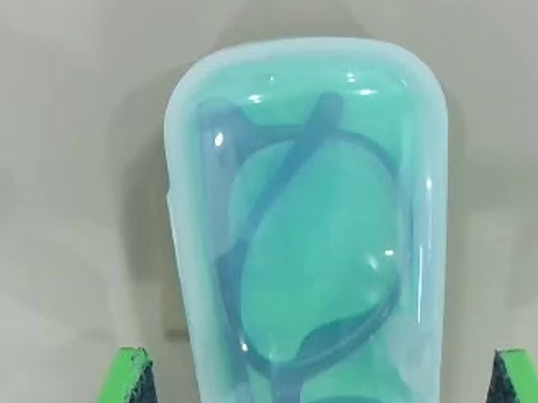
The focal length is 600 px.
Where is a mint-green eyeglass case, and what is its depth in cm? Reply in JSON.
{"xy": [305, 144], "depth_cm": 12.5}
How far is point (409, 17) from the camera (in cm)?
14.3
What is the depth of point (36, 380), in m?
0.16
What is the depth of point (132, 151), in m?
0.15
